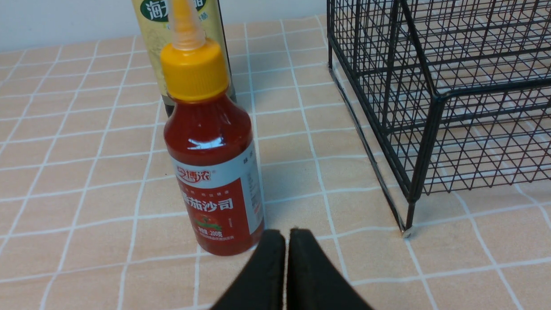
(1) Which one is more distant from the lens: point (257,186) or point (29,159)?
Solution: point (29,159)
(2) Which is closest to the camera between point (497,16) and point (110,175)?
Solution: point (110,175)
(3) I want to know how far point (352,208) is from the camera. (Unit: centimeters)
Solution: 30.1
(4) Compute the depth difference, point (254,6) minus point (85,187). (Unit: centimeters)
Solution: 21.1
